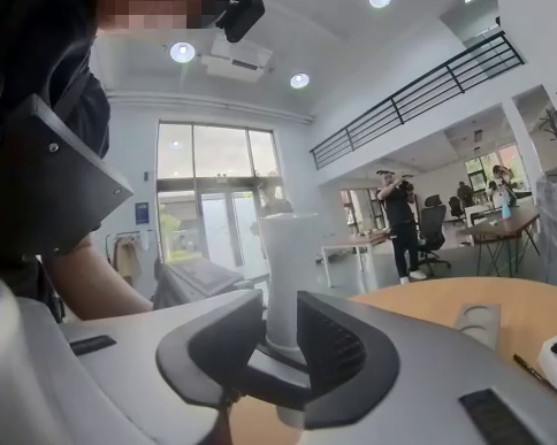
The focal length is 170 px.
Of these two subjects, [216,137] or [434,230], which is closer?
[434,230]

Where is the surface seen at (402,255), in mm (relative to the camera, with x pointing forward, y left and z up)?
(2421, -1960, -572)

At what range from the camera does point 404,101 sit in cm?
312.8

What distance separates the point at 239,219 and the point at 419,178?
26.793 ft

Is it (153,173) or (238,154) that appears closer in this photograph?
(153,173)

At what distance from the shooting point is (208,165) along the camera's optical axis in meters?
4.691

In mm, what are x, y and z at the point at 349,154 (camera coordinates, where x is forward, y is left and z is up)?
(4903, -2217, 2087)

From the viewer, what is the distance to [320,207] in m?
6.117

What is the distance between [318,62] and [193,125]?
427.1 cm

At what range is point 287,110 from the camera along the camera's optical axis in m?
5.440

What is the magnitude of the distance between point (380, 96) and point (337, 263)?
4860mm

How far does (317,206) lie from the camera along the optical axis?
19.822 feet

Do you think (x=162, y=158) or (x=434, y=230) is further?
(x=162, y=158)

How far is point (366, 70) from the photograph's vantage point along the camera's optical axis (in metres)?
3.613

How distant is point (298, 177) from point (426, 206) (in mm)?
3985

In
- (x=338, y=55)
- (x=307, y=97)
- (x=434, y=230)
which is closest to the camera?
(x=434, y=230)

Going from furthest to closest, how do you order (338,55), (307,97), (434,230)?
1. (307,97)
2. (338,55)
3. (434,230)

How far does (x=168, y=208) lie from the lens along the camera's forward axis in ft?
13.284

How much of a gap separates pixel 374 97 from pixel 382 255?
14.400 ft

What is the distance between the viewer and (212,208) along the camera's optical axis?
15.343 ft

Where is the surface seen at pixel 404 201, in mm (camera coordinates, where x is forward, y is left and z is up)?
(2296, -1931, 279)

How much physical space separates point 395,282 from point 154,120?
6691 millimetres

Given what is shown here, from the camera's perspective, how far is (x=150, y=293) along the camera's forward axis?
335.9 cm
